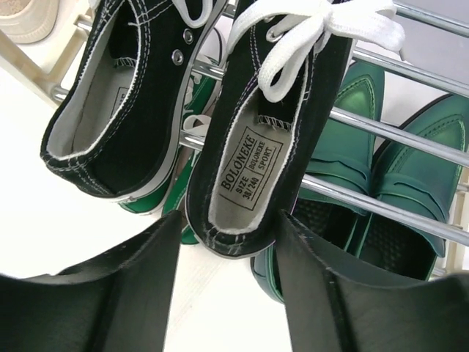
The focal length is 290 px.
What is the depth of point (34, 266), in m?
0.35
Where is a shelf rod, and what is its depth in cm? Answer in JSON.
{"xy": [442, 230], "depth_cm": 19.3}
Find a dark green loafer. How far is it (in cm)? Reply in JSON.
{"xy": [414, 181], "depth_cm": 29.4}
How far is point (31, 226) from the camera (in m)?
0.36
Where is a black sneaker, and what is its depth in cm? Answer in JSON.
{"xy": [111, 138], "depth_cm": 12.8}
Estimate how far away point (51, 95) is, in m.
0.20
